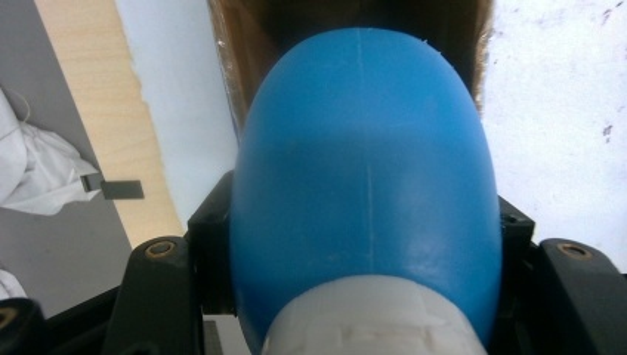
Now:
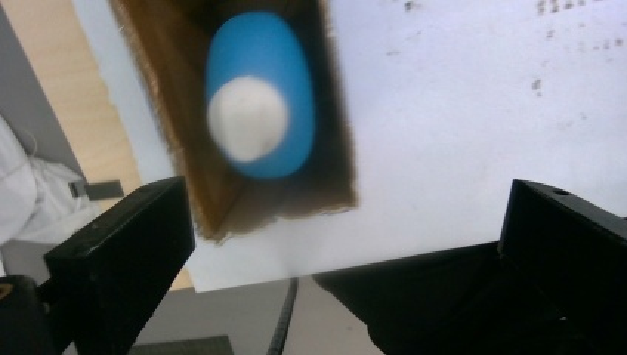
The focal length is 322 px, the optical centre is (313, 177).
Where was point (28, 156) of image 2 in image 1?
[20, 121]
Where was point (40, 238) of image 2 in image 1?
[27, 208]
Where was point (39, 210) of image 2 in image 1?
[27, 179]
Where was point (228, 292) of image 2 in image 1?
hidden
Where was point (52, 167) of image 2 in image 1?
[44, 136]
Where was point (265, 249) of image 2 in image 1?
hidden
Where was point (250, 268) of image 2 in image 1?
hidden
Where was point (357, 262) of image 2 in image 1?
hidden
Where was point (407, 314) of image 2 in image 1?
hidden
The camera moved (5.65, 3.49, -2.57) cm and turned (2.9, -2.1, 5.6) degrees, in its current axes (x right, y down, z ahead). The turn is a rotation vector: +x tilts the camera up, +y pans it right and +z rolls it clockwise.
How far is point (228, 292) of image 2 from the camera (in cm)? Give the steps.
Same point in image 1: hidden, so can't triangulate
Depth by eye: about 120.8 cm
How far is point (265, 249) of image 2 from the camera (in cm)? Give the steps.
Same point in image 1: hidden, so can't triangulate
Depth by eye: about 37.5 cm
